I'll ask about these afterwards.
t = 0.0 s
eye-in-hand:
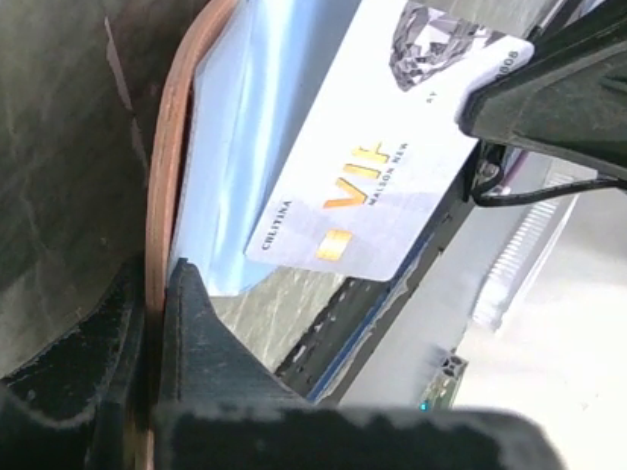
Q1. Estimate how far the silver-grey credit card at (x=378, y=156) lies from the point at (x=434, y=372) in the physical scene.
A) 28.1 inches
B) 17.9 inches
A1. A

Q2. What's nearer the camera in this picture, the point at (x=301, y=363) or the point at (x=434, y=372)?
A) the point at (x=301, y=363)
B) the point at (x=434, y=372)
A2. A

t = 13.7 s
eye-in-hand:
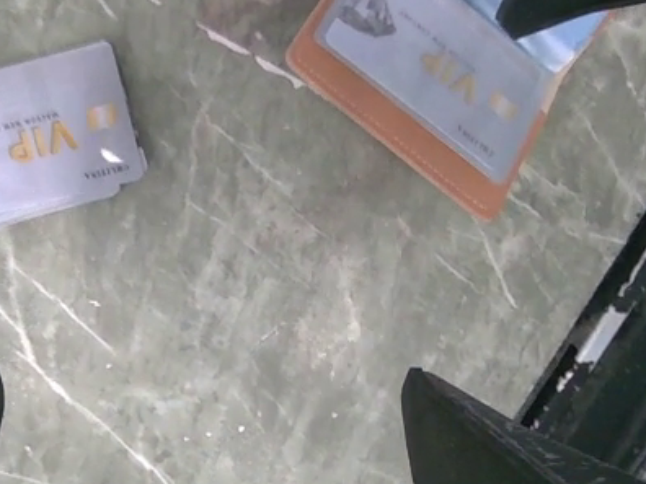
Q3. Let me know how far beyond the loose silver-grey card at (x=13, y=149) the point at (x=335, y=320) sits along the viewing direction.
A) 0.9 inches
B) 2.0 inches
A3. B

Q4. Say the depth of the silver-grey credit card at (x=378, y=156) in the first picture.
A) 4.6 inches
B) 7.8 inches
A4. B

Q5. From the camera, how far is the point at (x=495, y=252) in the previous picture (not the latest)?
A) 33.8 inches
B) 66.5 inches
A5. A

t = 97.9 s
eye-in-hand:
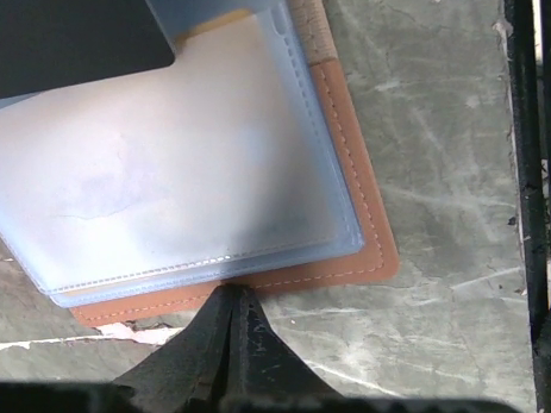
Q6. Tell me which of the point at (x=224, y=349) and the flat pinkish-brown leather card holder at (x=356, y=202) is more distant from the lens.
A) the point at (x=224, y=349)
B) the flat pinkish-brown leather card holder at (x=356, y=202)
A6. B

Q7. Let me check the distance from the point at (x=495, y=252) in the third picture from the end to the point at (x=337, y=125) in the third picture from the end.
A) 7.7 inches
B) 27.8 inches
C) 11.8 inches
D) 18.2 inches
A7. B

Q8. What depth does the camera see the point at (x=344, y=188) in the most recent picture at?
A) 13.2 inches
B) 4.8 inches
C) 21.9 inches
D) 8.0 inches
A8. B

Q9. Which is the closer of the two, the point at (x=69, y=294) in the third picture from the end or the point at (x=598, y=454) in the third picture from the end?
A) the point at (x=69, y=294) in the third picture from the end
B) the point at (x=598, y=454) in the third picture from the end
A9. A

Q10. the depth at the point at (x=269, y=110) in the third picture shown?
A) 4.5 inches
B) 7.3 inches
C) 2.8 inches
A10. A

